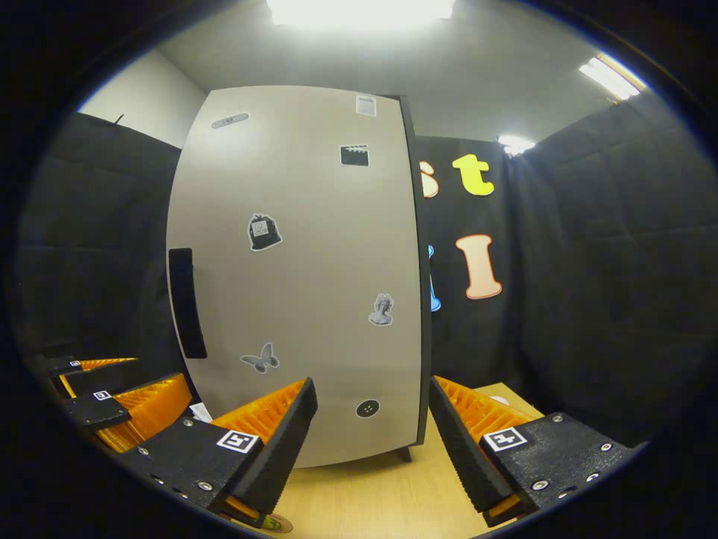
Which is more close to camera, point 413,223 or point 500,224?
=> Point 413,223 is closer to the camera.
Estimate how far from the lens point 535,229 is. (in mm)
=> Maybe 873 mm.
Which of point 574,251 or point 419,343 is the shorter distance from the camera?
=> Point 419,343 sits closer.
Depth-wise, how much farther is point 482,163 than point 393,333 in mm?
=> Around 750 mm deeper.
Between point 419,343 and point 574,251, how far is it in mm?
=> Around 852 mm.
